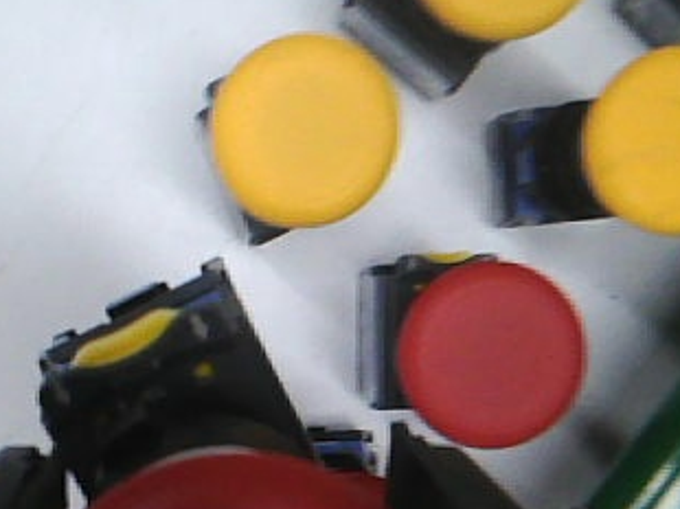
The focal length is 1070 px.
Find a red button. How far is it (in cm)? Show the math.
Location: (490, 363)
Opposite edges: (398, 354), (584, 354)
Size in the image = 584 − 398 = 186 px
Actual size ≈ 3.7 cm
Depth = focal length × actual size ÷ size in the image = 1070 × 3.7 ÷ 186 = 21.3 cm
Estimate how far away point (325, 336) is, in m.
0.290
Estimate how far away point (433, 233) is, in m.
0.291
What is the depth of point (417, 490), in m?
0.117
